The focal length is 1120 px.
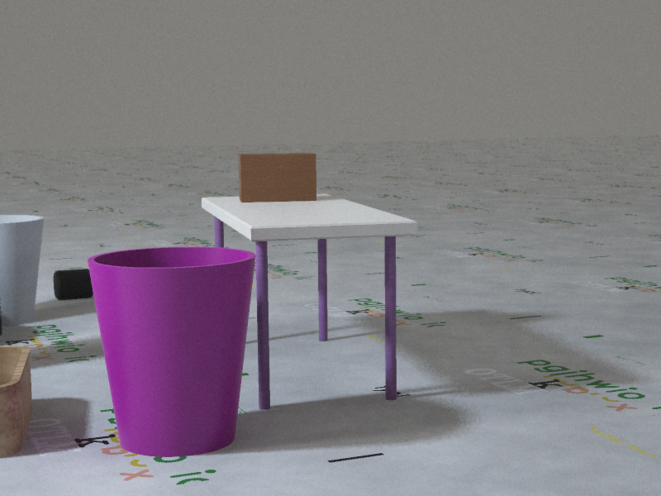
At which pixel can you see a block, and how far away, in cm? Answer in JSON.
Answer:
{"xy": [278, 177], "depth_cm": 74.6}

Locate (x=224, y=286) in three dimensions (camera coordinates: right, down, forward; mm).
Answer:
(-50, 18, 528)

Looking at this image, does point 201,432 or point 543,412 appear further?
point 543,412

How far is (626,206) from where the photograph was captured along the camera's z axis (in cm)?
186.4

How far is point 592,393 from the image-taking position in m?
0.648

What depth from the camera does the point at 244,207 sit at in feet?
2.329

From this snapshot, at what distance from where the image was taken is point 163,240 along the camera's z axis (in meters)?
1.449

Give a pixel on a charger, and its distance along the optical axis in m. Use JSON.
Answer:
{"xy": [73, 284], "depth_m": 0.984}

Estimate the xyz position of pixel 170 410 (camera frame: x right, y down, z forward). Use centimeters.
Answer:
(-7.6, 7.7, 53.1)

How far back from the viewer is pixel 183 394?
53.0 centimetres

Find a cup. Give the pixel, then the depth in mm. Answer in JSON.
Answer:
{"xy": [173, 344], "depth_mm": 523}

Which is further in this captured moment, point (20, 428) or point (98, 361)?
point (98, 361)

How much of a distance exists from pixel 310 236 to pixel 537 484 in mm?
183

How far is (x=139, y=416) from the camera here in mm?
536

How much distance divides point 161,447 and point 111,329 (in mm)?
62

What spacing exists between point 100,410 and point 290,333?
0.232m

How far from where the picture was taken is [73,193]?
2.298 metres

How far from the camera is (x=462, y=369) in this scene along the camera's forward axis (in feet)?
2.328

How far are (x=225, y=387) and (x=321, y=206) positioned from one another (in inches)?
7.73

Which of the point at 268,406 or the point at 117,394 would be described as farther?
the point at 268,406
